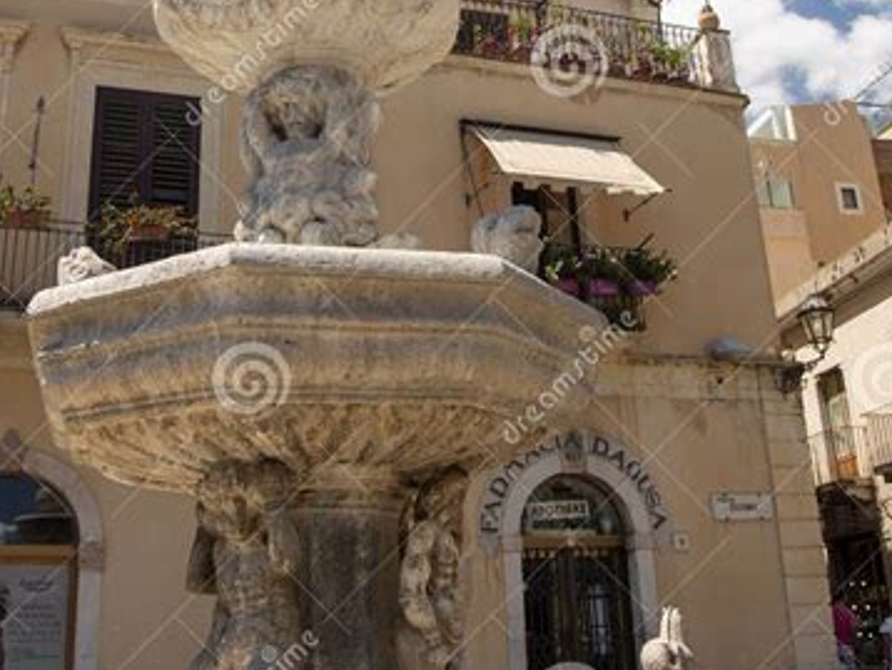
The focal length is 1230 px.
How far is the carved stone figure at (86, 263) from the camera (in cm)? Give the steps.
Opposite edges: (56, 283), (115, 268)
Physical size: about 22.2 cm
Size in pixels = sqrt((115 - 56)^2 + (283 - 268)^2) = 61 px
Depth = focal length * physical size / size in pixels = 1230 * 22.2 / 61 = 447.6 cm
